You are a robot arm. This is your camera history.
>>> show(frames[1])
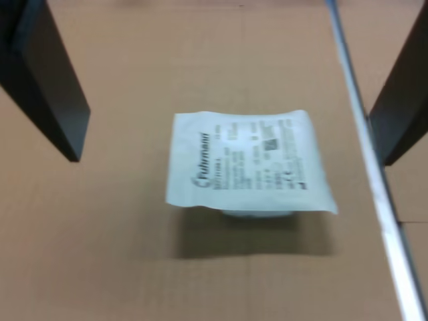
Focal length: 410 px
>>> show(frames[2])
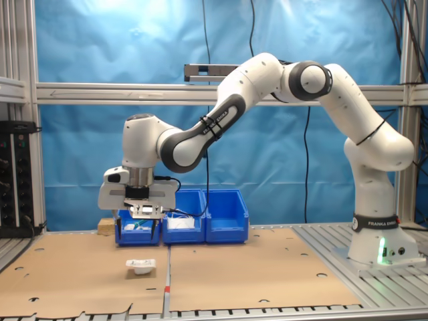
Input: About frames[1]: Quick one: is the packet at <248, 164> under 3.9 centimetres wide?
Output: no
